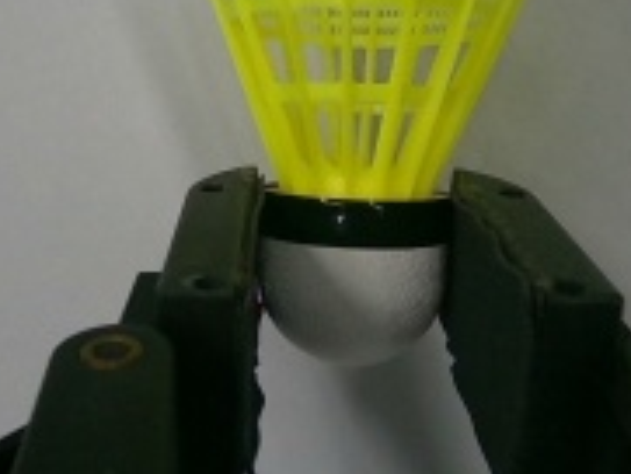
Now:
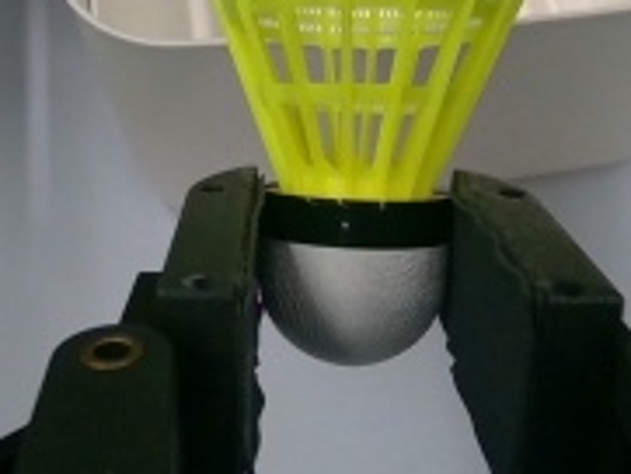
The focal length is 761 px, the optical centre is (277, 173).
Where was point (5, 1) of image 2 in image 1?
out of view
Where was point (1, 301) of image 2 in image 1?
out of view
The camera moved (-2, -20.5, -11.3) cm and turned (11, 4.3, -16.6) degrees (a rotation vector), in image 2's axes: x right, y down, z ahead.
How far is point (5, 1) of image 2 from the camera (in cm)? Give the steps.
In image 1: out of view, so can't triangulate
Depth ≈ 39.1 cm
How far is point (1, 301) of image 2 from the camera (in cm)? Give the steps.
In image 1: out of view, so can't triangulate
Depth ≈ 32.6 cm
